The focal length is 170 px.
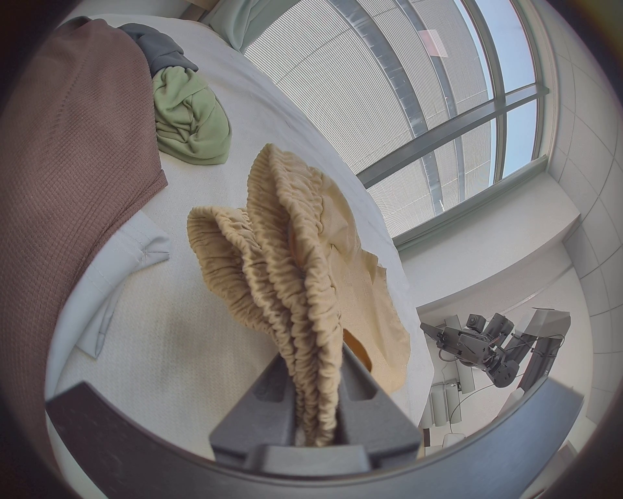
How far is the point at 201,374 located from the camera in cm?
7.7

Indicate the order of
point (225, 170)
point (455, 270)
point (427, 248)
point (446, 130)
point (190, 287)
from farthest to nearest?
point (427, 248), point (455, 270), point (446, 130), point (225, 170), point (190, 287)

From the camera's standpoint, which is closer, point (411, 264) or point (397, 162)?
point (397, 162)

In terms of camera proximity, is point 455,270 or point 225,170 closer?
point 225,170

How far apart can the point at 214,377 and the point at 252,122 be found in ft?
1.162

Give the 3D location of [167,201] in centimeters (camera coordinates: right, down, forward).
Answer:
(-11.0, -3.7, 10.2)

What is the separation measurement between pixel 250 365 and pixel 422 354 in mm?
866

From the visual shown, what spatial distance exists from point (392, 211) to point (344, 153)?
0.808 m

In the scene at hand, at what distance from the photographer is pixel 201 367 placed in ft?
0.259

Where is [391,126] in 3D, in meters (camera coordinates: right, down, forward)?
(0.617, -0.953, 1.042)

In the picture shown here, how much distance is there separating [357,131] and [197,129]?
1.308 metres

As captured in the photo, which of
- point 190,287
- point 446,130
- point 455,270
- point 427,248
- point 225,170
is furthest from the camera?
point 427,248

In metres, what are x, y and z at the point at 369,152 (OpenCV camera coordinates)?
(0.480, -0.808, 1.236)

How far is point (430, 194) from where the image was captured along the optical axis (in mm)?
1466

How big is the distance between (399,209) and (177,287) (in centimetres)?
189.9

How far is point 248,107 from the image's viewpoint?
262 millimetres

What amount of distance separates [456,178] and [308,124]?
5.284ft

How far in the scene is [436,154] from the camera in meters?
1.120

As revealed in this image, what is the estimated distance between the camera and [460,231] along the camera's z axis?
1557 mm

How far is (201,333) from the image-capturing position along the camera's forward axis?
0.090 m

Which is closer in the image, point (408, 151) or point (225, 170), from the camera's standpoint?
point (225, 170)

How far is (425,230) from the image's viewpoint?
1722 mm

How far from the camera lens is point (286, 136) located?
0.354 m
